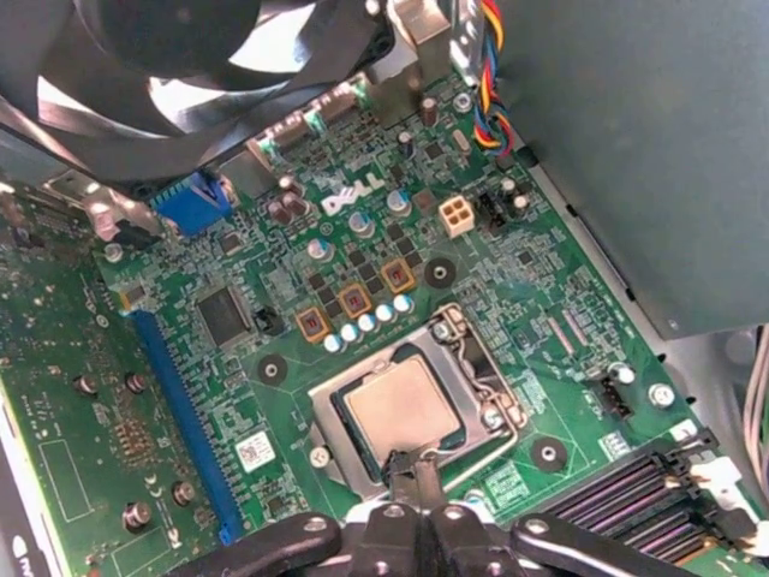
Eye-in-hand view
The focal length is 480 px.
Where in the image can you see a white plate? can't see any white plate
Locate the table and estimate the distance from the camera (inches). no table in this image
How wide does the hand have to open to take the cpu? 1.3 inches
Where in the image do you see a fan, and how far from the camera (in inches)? <179, 59>, 4.4 inches
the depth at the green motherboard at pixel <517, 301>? 7.1 inches
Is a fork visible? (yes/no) no
